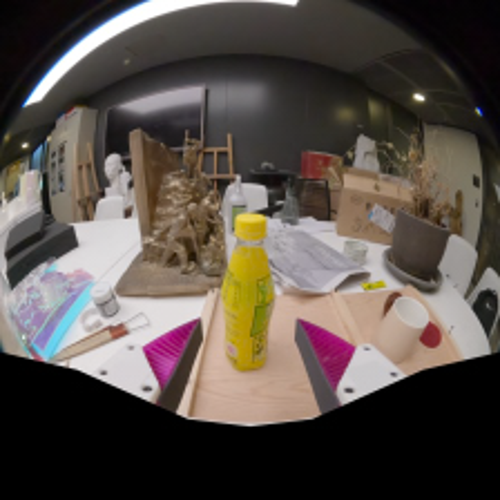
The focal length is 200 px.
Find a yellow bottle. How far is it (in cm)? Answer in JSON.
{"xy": [248, 284], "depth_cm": 19.1}
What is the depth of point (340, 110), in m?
1.943
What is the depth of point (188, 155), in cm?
54.8
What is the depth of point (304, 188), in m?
1.967
